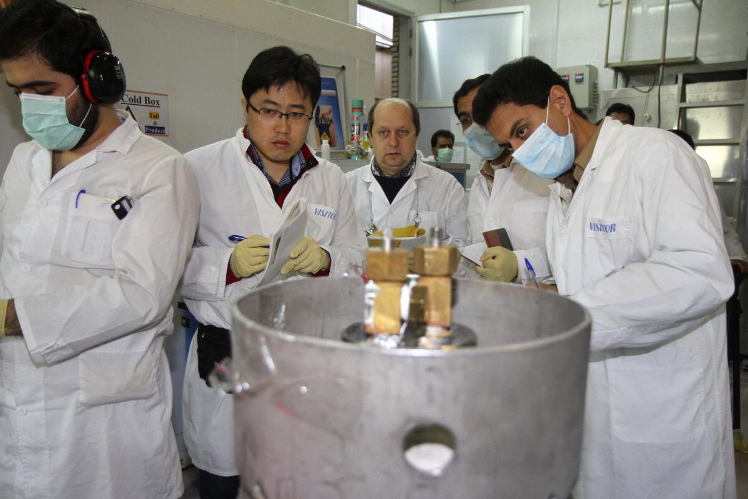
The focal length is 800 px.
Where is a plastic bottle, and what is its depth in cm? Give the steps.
Location: (356, 128)
Opposite edges: (355, 158), (356, 98)
Span in pixels = √((356 - 355)² + (158 - 98)²) = 60 px
Actual span ≈ 22.5 cm
Distance from the camera = focal length · actual span / span in pixels = 800 · 22.5 / 60 = 300.0 cm
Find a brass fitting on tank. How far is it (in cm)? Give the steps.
Location: (388, 285)
Opposite edges: (384, 333), (388, 234)
Span in pixels = √((388 - 384)² + (333 - 234)²) = 99 px
Actual span ≈ 13.3 cm
Distance from the camera = focal length · actual span / span in pixels = 800 · 13.3 / 99 = 107.5 cm
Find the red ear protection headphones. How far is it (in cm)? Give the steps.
Location: (100, 68)
Opposite edges: (85, 9), (109, 103)
Span in pixels = √((109 - 85)² + (103 - 9)²) = 97 px
Actual span ≈ 19.3 cm
Distance from the camera = focal length · actual span / span in pixels = 800 · 19.3 / 97 = 159.2 cm
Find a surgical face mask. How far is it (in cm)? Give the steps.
Location: (546, 151)
Opposite edges: (528, 169), (571, 122)
Span in pixels = √((571 - 528)² + (169 - 122)²) = 64 px
Actual span ≈ 13.9 cm
Distance from the camera = focal length · actual span / span in pixels = 800 · 13.9 / 64 = 173.8 cm
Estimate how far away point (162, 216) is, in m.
1.56
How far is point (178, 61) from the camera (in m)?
2.41
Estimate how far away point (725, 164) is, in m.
4.23
